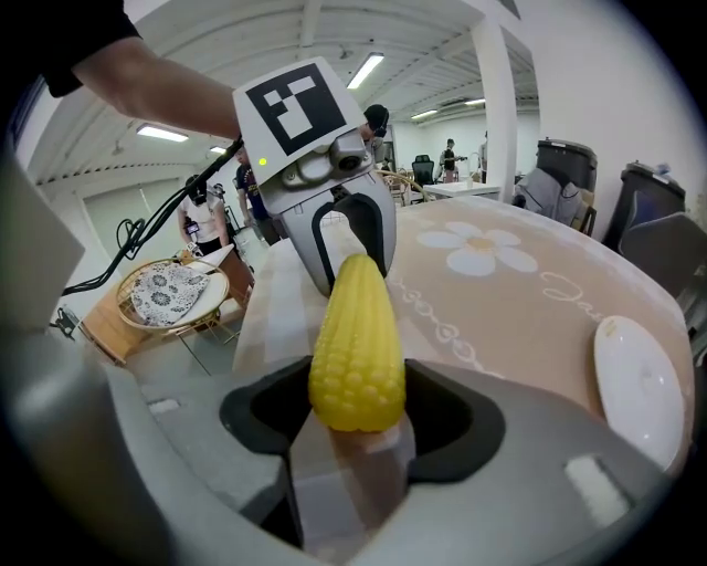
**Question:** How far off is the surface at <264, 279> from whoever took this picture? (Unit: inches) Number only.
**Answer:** 9.2

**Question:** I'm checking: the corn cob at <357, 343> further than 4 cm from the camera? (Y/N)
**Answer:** Y

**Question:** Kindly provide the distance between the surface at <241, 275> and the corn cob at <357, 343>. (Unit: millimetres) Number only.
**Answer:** 1503

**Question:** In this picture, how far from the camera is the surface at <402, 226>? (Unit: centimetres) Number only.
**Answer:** 31.2

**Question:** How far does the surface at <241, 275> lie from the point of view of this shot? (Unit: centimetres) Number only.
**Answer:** 121.8

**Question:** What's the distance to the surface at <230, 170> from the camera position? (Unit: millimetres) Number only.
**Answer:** 3906

